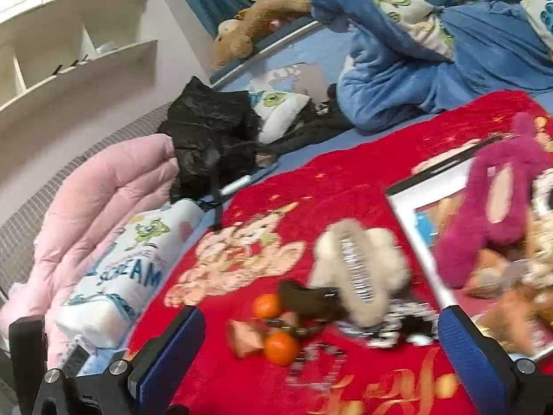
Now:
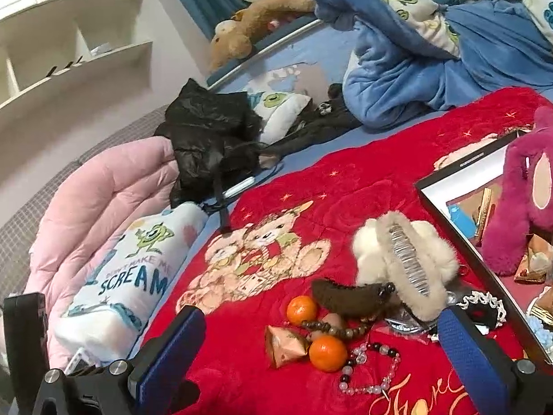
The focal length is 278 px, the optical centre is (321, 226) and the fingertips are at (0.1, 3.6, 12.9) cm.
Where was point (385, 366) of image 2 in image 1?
[328, 365]
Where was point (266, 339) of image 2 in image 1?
[228, 332]
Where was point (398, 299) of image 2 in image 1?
[343, 304]
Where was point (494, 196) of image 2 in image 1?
[453, 206]
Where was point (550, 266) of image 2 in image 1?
[498, 282]
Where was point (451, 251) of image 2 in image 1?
[404, 260]
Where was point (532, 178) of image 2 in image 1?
[491, 189]
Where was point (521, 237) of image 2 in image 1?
[473, 251]
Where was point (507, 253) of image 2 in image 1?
[458, 265]
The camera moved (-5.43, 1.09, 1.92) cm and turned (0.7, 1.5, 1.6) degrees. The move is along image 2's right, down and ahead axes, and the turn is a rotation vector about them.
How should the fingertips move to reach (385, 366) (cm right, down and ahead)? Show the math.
Same point in image 1: (328, 365)
Lens distortion: too large to triangulate
Depth by eye ≈ 23.9 cm
Right of the camera ≈ 6.2 cm
Down from the camera ≈ 13.5 cm
Offset = (right, down, depth) − fingertips = (6.2, 13.5, 23.9) − (0.1, 3.6, 12.9) = (6.1, 9.9, 11.0) cm
Between the fingers? no
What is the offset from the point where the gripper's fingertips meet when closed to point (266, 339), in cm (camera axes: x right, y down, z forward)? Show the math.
Same point in image 1: (228, 332)
Lens distortion: too large to triangulate
Depth by eye ≈ 28.3 cm
Right of the camera ≈ -6.0 cm
Down from the camera ≈ 12.5 cm
Offset = (right, down, depth) − fingertips = (-6.0, 12.5, 28.3) − (0.1, 3.6, 12.9) = (-6.1, 8.9, 15.4) cm
Between the fingers? no
